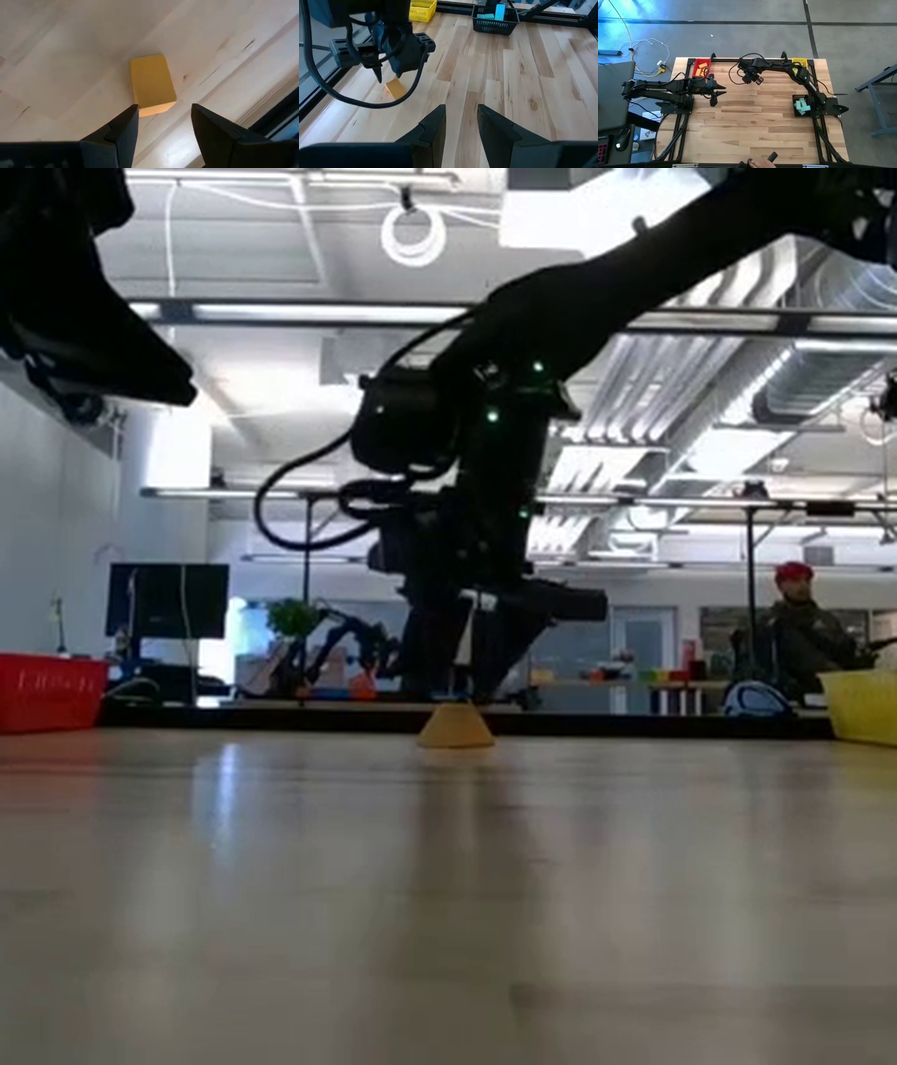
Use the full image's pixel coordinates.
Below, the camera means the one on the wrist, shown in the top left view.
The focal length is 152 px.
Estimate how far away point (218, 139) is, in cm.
6.9
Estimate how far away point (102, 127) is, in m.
0.07
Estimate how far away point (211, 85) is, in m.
0.16
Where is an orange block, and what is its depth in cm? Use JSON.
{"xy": [152, 84], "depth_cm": 11.9}
